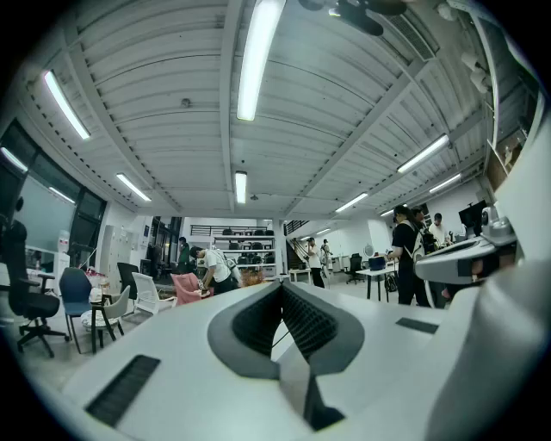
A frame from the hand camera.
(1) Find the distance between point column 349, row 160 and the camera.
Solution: 232 centimeters
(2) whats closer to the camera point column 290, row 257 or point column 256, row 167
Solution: Point column 256, row 167
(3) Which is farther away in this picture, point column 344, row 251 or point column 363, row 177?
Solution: Point column 344, row 251
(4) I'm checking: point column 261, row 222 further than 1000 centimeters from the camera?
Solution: No
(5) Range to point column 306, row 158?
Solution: 227 centimeters
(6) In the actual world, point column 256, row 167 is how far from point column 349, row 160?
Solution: 190 centimeters
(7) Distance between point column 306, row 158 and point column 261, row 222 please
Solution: 361 centimeters
